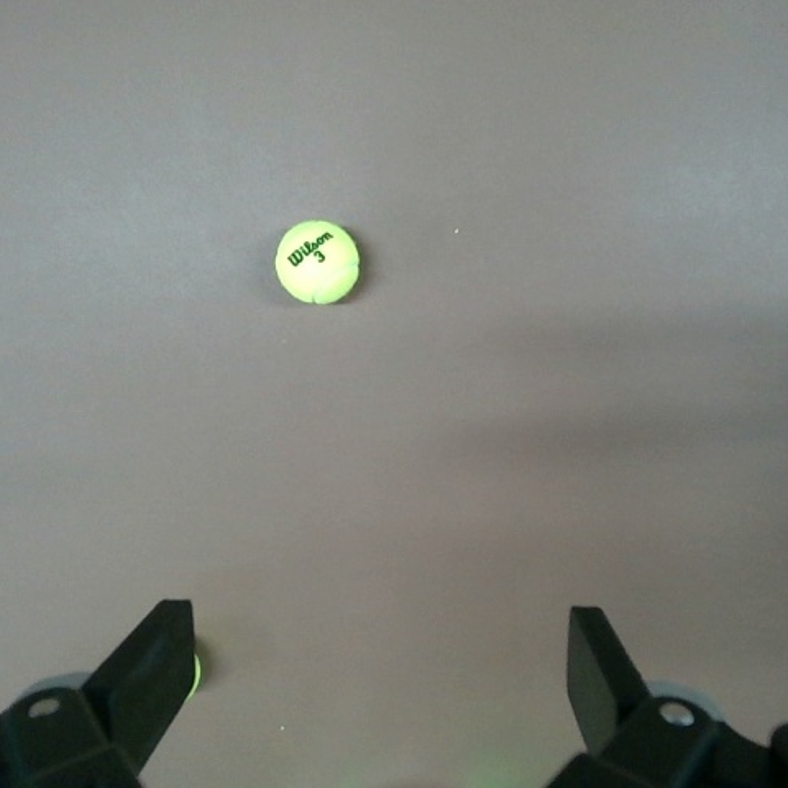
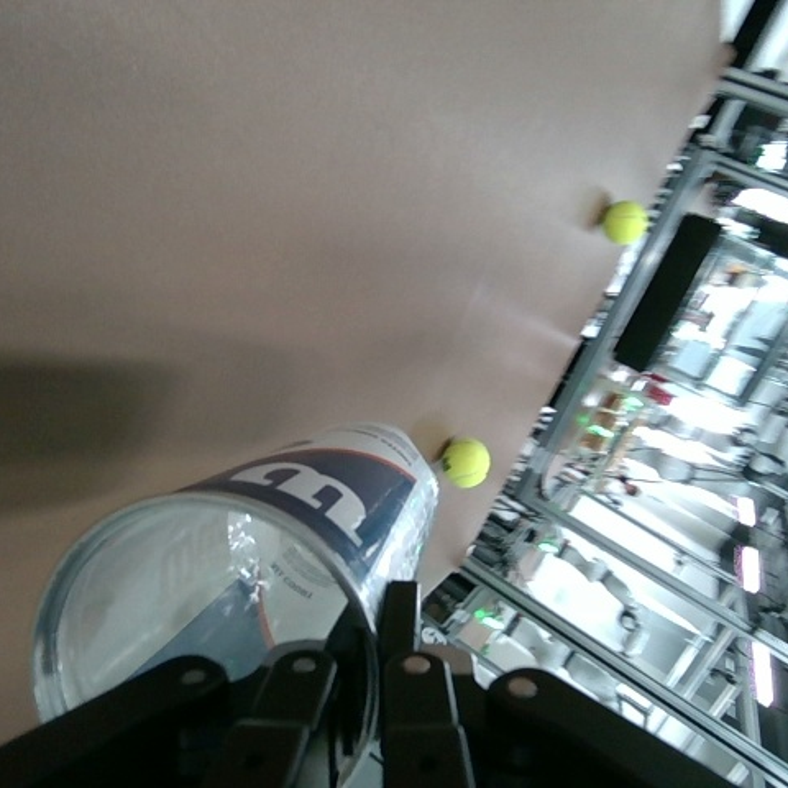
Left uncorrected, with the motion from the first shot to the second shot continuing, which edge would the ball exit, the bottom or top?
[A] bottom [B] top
[A] bottom
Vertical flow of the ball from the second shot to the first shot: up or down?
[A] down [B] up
[B] up
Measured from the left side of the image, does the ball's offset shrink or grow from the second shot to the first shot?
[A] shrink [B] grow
[A] shrink
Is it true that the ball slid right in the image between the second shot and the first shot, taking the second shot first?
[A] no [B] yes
[A] no
